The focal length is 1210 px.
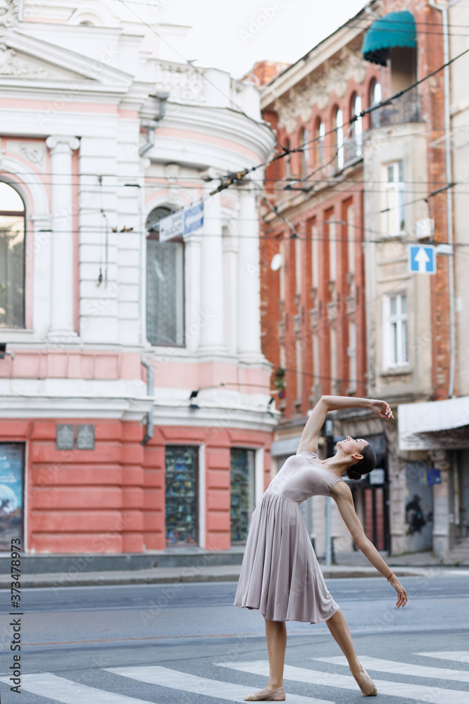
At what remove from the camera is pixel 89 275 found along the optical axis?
25.0m

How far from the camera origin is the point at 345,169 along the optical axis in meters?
41.7

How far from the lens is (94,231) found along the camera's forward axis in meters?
25.2

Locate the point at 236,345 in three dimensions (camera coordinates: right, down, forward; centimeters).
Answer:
(6, -16, 2878)

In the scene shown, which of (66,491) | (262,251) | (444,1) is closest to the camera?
(66,491)

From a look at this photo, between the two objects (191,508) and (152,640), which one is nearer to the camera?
(152,640)

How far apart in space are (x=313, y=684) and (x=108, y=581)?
14064mm

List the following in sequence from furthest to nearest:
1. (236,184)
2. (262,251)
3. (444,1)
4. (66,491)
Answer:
(262,251)
(444,1)
(236,184)
(66,491)

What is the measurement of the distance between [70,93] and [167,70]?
10.4ft

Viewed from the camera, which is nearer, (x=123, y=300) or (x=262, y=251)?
(x=123, y=300)

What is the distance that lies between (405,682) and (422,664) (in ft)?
3.62

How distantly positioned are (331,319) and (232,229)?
51.3 feet

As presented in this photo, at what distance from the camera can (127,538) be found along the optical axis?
81.9 ft

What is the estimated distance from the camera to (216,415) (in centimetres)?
2733

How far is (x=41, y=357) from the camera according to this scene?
80.5 feet

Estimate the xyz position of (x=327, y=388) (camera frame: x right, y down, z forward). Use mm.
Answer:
(3405, 1333, 44375)

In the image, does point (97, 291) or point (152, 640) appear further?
point (97, 291)

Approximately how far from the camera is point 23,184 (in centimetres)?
2552

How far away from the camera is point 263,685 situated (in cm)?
794

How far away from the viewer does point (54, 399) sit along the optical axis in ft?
78.9

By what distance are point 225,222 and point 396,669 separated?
20.7 meters

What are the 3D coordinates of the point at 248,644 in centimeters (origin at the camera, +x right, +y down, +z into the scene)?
(13, 265, 1092)

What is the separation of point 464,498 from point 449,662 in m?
26.8
